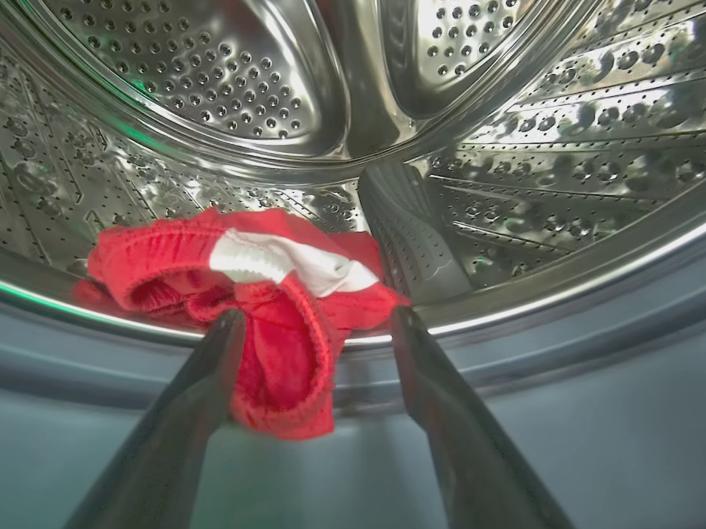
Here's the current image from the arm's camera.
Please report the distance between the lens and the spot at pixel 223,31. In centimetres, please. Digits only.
29.6
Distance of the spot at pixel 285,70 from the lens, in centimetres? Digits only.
31.9
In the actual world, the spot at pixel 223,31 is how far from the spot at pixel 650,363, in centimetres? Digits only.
34.6
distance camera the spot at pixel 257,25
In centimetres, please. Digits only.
29.6
